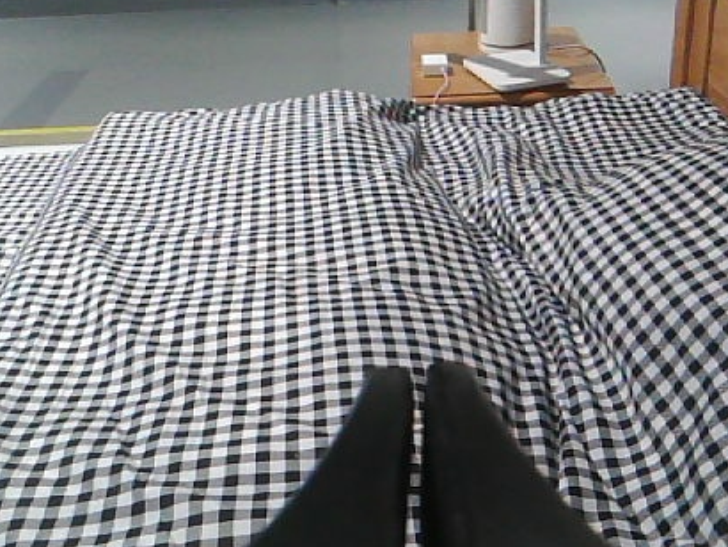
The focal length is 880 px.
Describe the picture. A black gripper points over a bed with black and white checked bedding, with a wooden nightstand holding white items behind it.
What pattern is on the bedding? Checkered
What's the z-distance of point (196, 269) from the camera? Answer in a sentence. The photo places point (196, 269) at a depth of 38.0 in.
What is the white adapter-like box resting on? A wooden nightstand
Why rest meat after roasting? To help it keep its juices
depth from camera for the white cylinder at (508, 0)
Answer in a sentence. The camera's distance to the white cylinder at (508, 0) comes out to 74.4 in.
